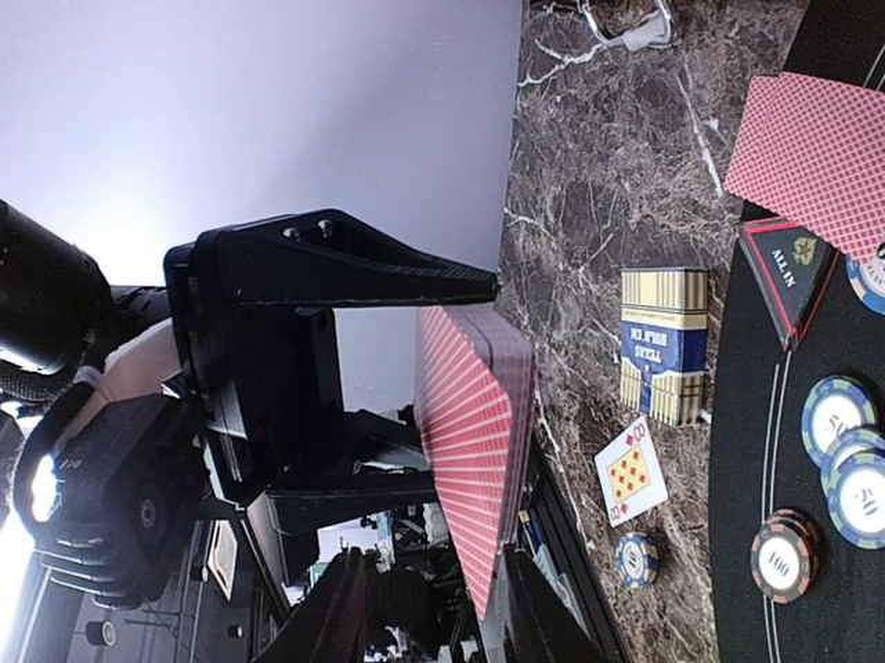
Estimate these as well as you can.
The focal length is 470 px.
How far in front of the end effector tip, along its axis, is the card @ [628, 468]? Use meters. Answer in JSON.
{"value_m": 0.185}
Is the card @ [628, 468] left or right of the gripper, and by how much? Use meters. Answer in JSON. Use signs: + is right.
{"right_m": 0.147}
